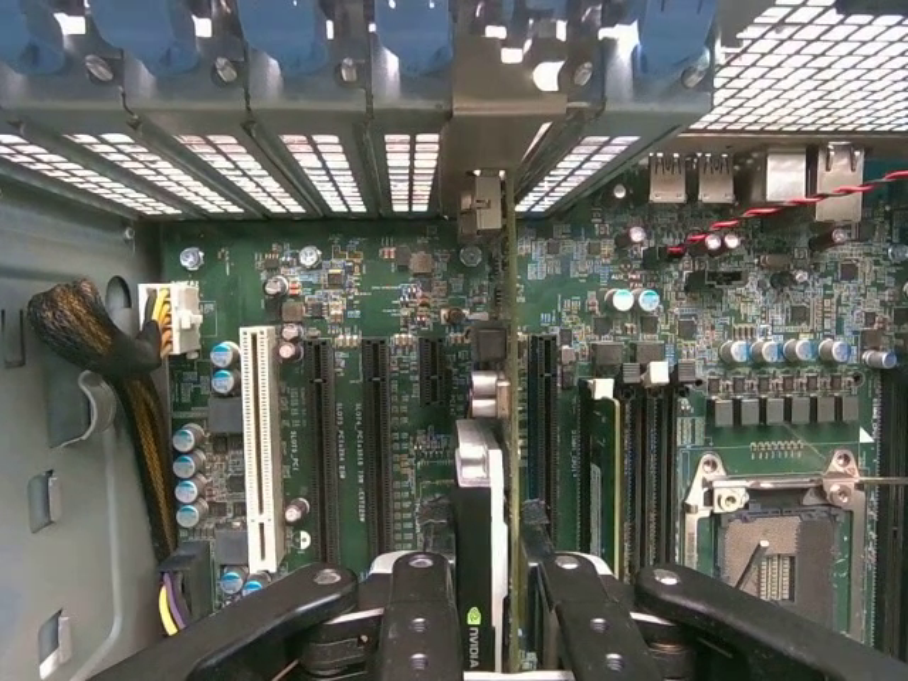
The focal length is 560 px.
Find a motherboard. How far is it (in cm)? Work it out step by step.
Location: (698, 389)
Endpoints: (169, 376), (878, 413)
Size in the image = sqrt((878 - 169)^2 + (413 - 376)^2) = 710 px
True size: about 27.4 cm
Distance from the camera = focal length * true size / size in the image = 560 * 27.4 / 710 = 21.6 cm
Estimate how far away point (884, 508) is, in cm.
22.3
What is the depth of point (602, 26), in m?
0.097
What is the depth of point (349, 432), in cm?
20.5
